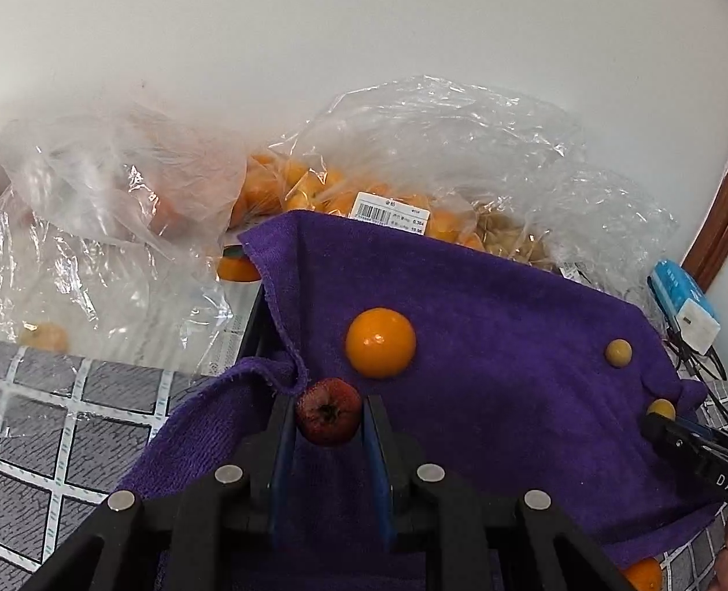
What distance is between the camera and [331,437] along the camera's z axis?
0.335ft

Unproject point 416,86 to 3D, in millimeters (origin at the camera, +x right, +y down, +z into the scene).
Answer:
(45, -164, 244)

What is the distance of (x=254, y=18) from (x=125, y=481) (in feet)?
1.151

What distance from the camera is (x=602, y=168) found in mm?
313

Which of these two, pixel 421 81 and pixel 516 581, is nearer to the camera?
pixel 516 581

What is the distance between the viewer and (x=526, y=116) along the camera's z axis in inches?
9.69

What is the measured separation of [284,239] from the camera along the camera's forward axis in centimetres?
19.5

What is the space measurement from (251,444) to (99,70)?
39.0 centimetres

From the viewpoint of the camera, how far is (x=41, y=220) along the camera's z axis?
5.40 inches

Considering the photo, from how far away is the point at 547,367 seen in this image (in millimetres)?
217

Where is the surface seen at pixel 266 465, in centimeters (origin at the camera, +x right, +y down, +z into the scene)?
(-2.3, 4.1, 7.6)

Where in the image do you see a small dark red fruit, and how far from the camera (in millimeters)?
(328, 419), 102 millimeters

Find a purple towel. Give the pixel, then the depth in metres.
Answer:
(495, 377), 0.197 metres

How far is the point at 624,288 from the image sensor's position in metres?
0.346

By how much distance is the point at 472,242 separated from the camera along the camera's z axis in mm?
282

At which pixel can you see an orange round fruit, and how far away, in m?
(380, 342), 0.159 m

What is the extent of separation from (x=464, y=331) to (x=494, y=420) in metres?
0.065

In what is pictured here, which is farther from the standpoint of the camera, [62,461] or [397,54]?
[397,54]

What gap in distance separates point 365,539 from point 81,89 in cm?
44.9

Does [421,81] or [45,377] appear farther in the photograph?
[421,81]
